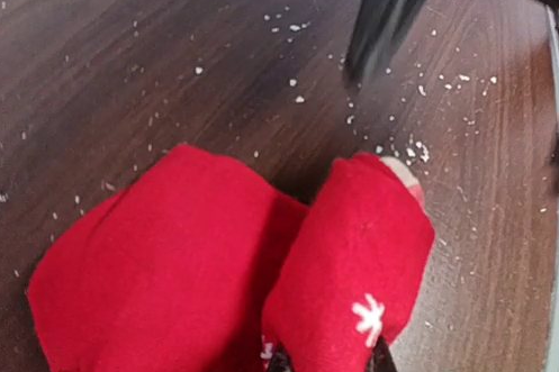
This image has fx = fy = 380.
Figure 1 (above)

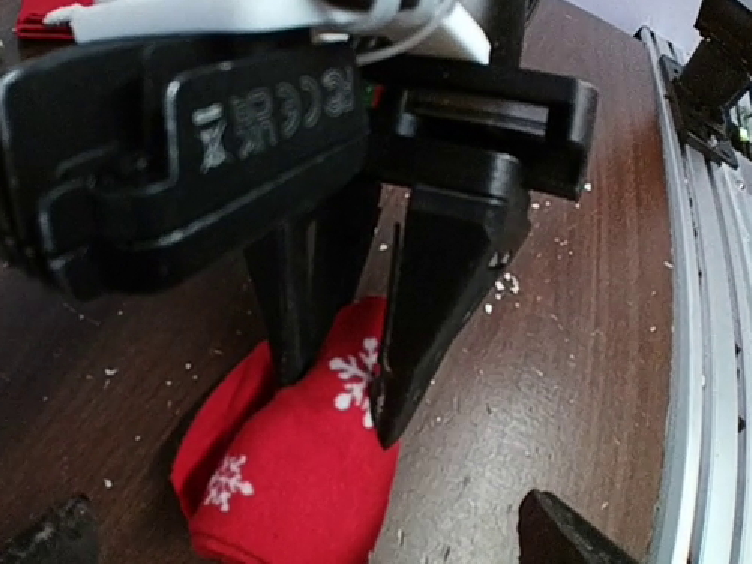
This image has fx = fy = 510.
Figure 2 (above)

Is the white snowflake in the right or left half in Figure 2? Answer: Left
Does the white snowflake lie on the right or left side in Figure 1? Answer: Right
